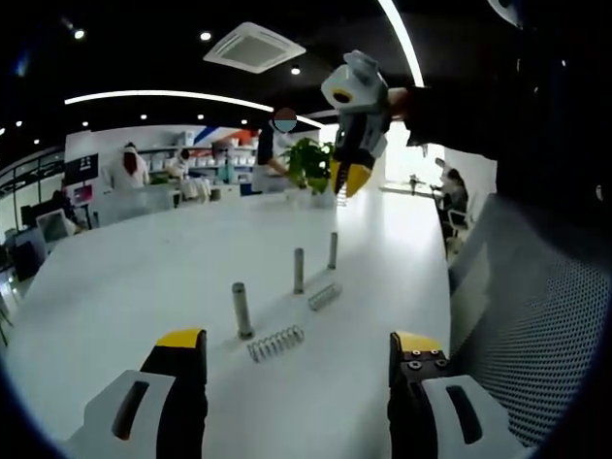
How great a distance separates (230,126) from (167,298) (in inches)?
204.98

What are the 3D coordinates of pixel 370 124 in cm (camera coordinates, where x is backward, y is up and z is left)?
(-24.9, 14.6, -8.8)

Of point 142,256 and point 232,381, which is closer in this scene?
point 232,381

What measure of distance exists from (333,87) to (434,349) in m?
0.28

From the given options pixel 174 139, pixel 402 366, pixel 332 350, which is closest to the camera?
pixel 402 366

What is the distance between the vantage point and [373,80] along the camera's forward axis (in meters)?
0.20

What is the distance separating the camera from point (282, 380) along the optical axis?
5.05 inches

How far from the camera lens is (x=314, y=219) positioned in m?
0.69

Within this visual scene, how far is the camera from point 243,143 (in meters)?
4.81

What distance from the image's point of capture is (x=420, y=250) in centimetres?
40.8

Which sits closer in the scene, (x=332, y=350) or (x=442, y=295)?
(x=332, y=350)

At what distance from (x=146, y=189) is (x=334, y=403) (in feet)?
4.19

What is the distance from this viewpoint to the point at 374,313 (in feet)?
0.70

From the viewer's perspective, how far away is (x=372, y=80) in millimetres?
201

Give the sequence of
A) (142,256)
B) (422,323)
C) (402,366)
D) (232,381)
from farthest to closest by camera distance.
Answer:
(142,256), (422,323), (232,381), (402,366)

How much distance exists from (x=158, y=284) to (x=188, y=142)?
4817 mm

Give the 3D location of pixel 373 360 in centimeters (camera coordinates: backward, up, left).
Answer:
(-14.7, -11.5, -6.0)

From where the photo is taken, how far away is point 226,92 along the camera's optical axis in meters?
3.19

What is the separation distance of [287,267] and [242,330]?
0.547 ft

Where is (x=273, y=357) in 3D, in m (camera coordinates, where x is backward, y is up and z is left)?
(-0.152, -0.111, 0.028)

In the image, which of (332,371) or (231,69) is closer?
(332,371)

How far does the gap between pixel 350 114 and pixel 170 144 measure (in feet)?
15.74

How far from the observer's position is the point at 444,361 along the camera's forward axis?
6.1cm
